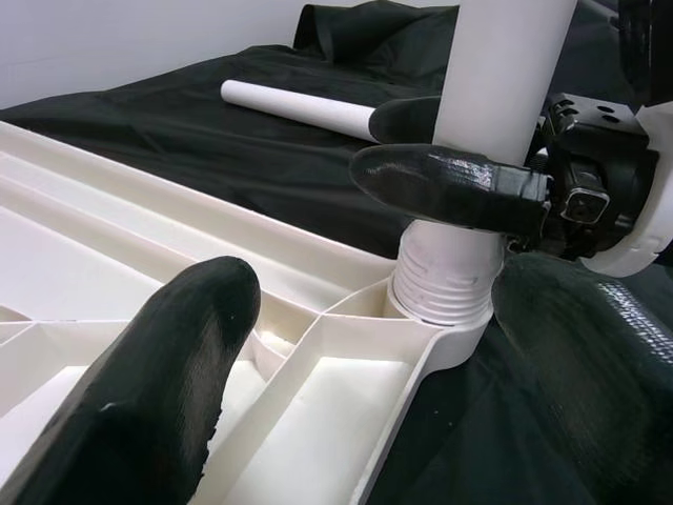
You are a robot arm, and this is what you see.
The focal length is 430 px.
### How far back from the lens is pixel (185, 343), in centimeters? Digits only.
6.6

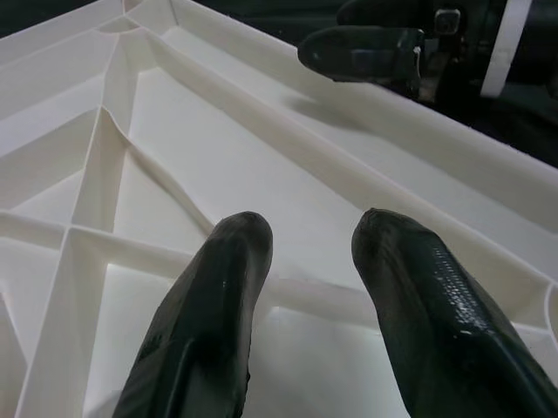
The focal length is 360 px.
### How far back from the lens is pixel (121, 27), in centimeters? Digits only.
25.6

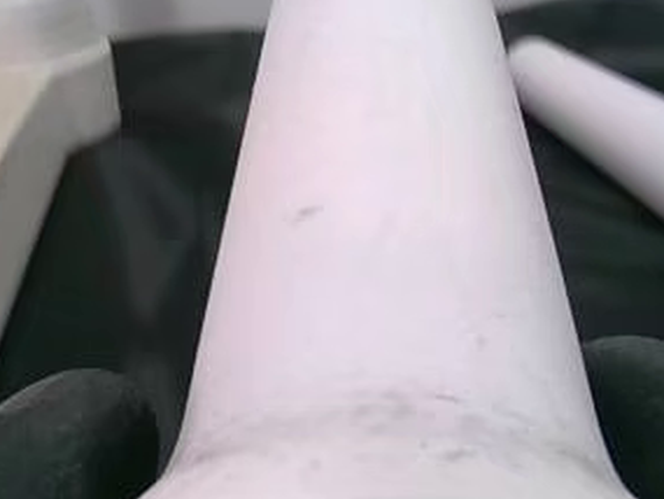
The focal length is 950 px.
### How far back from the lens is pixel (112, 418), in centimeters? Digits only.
7.7

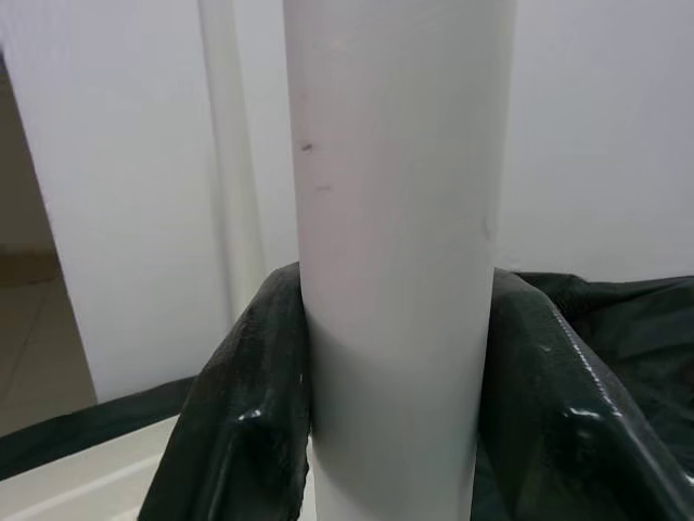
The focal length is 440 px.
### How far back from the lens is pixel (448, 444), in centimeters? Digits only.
7.4

